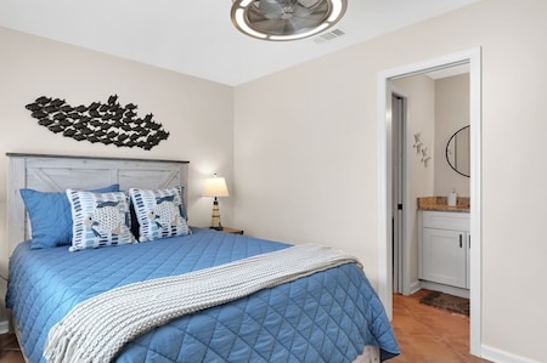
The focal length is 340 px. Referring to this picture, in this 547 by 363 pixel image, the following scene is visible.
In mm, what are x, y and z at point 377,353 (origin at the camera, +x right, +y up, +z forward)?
(582, -998, 2074)

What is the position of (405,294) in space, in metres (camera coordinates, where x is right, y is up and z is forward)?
(1.35, -1.19, 3.81)

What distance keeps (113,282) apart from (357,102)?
251 cm

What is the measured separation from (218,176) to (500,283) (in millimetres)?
2792

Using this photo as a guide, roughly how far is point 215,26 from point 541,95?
2.26 metres

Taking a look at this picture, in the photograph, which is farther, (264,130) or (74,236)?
(264,130)

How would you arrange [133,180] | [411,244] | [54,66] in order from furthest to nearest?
[411,244] > [133,180] > [54,66]

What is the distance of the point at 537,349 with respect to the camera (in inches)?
93.8

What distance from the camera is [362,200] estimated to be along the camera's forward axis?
10.2 feet

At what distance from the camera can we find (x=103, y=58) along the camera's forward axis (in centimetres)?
305

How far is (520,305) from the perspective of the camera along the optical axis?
2.44 meters

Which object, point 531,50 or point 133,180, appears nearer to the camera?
point 531,50

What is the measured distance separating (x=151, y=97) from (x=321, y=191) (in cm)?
202

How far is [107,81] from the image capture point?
10.1 feet

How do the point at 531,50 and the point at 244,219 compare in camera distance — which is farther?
the point at 244,219

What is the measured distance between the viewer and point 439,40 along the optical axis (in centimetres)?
271

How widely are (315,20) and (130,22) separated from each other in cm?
152

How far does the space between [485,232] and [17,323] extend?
124 inches

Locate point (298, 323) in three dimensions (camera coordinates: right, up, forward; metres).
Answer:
(0.10, -0.65, 1.58)

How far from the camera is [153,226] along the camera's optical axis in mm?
2646

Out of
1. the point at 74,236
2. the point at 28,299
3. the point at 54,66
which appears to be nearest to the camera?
the point at 28,299

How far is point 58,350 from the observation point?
1133 millimetres

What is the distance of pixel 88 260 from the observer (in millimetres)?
1912
